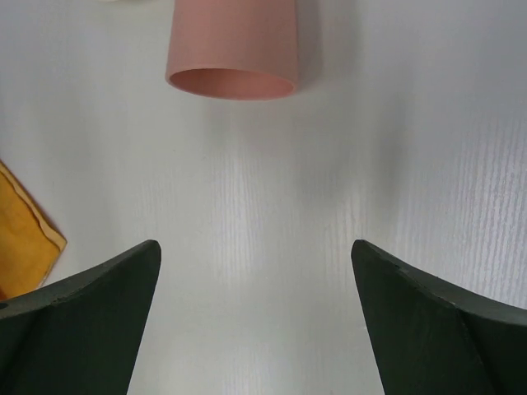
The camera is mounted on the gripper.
To move the cloth near column 31, row 246 farther from the middle of the picture, which way would it have to go, right or left?
Options: right | left
left
To push the cloth near column 31, row 246 off the farther of the photo's left and right edges, which side of it do I poke, left or right?
Options: left | right
left
